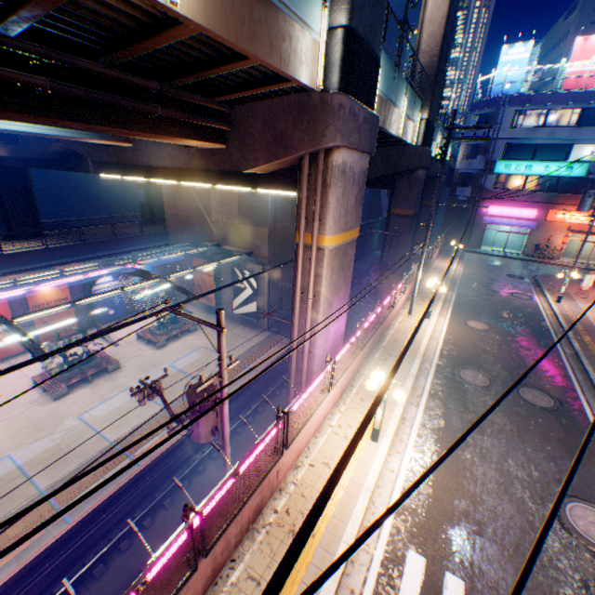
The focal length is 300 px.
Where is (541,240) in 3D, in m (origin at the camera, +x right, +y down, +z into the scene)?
(26.84, -6.29, 32.72)

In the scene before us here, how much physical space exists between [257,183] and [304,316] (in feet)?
18.9

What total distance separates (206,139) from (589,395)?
17.0 m

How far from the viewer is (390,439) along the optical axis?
875 cm

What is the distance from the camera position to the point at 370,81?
393 inches

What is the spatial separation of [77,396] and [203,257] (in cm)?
1465

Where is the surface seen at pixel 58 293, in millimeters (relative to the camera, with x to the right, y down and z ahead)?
(-17929, -313, 22281)

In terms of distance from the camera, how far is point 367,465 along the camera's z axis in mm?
7914

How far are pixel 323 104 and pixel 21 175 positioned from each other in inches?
1215

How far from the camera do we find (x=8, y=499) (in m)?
12.3

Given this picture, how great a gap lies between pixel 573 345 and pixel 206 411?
18.7m

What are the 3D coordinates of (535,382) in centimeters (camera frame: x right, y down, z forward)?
(969, 346, 1209)

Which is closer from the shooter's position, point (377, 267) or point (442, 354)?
point (442, 354)

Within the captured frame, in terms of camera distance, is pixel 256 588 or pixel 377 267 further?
pixel 377 267

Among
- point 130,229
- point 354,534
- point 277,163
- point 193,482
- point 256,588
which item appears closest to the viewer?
point 256,588

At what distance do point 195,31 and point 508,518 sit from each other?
1230 centimetres

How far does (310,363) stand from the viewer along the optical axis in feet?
41.2

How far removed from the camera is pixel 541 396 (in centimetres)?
1129

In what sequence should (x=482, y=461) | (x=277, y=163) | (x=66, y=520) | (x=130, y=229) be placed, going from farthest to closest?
(x=130, y=229), (x=66, y=520), (x=277, y=163), (x=482, y=461)

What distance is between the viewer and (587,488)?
788 cm

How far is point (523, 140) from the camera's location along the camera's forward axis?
101 feet

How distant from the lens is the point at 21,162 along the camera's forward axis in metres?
21.9
